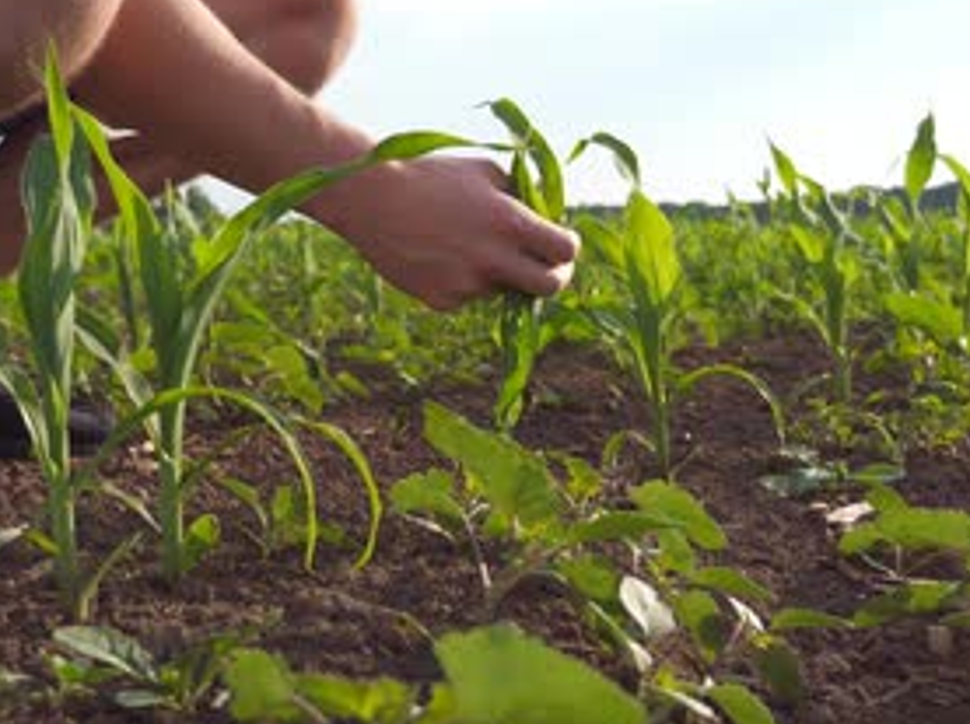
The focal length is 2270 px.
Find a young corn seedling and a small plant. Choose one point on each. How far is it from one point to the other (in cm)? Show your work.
Young corn seedling: pixel (40, 323), depth ≈ 115.1 cm
Small plant: pixel (534, 508), depth ≈ 119.2 cm
Difference across the image ≈ 26.9 cm
Depth difference = 119.2 - 115.1 = 4.1 cm
Straight-line distance = √(difference across the image² + depth difference²) = √(26.9² + 4.1²) = 27.2 cm
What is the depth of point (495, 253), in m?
1.374
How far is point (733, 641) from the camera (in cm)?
118.9
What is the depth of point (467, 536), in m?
1.360
